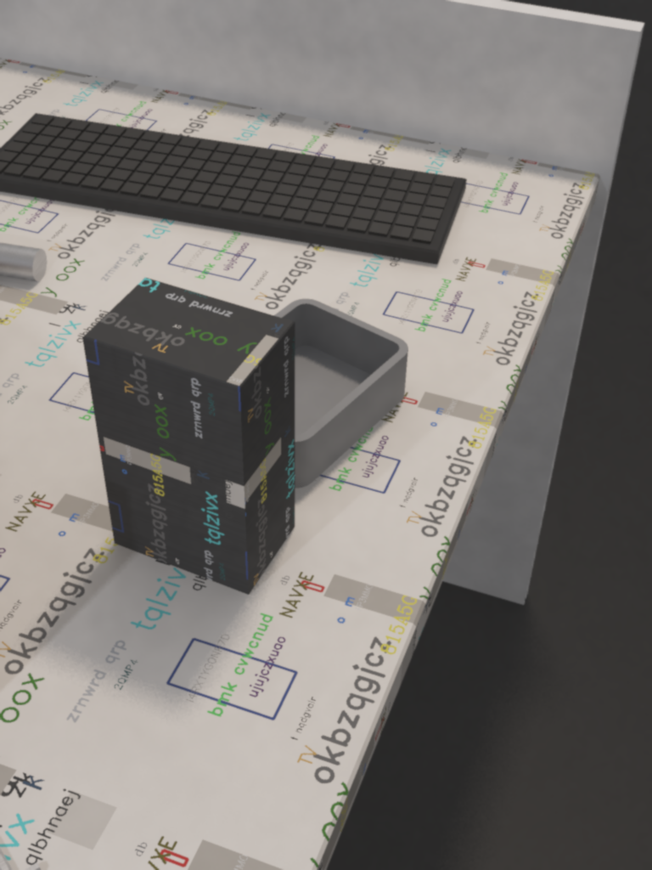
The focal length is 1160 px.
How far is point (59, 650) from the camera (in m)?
0.676
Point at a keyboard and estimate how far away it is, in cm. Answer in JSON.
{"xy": [233, 186], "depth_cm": 104.5}
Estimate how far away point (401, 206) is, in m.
1.025
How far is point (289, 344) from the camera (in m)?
0.644
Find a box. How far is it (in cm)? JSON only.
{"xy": [196, 430], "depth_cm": 63.4}
